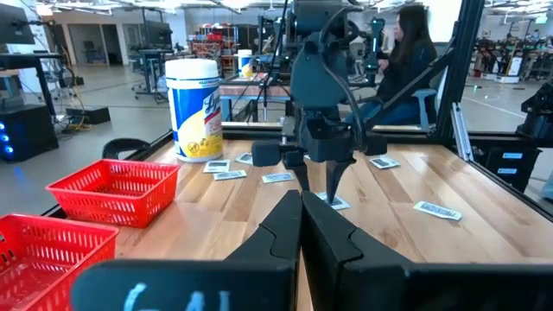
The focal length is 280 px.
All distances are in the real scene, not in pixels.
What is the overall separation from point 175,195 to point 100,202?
4.73 inches

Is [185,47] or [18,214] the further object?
[185,47]

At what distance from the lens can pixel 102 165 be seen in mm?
498

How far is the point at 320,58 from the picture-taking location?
0.290m

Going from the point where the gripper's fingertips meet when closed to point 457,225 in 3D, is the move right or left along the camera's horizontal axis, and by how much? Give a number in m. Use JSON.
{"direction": "right", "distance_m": 0.253}

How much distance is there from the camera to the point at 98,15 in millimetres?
4483

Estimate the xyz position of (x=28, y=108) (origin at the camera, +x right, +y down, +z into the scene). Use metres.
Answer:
(-2.533, -0.509, 2.799)

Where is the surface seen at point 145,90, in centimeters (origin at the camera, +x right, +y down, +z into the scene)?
(-220.7, -113.6, 462.0)

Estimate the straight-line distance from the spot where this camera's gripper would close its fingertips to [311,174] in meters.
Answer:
0.456

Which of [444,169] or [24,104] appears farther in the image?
[24,104]

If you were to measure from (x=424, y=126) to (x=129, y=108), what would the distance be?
4.445 metres

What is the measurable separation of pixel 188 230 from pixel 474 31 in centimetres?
73.1

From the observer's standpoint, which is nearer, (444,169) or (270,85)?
(444,169)

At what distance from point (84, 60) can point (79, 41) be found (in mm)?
297

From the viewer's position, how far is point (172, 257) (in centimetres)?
34.6

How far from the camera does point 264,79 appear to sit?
1782mm

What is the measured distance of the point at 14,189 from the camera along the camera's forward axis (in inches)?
87.77

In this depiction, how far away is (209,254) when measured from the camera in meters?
0.351

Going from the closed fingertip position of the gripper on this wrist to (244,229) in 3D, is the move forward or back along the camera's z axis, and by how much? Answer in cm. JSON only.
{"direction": "forward", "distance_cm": 28.9}

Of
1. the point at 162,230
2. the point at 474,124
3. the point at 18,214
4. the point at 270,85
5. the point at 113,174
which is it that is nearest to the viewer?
the point at 18,214

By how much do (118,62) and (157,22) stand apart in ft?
3.409

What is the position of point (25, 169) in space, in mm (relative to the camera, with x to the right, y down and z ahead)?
(-2341, 102, 2560)

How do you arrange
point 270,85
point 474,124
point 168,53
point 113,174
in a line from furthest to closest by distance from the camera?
point 168,53 → point 474,124 → point 270,85 → point 113,174

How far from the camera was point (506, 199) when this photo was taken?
47.7 centimetres

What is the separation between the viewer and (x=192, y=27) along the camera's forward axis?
14.797 feet

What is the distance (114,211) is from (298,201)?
389mm

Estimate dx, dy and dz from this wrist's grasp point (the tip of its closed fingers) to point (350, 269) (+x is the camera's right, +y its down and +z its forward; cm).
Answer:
(0.5, 0.4, -5.3)
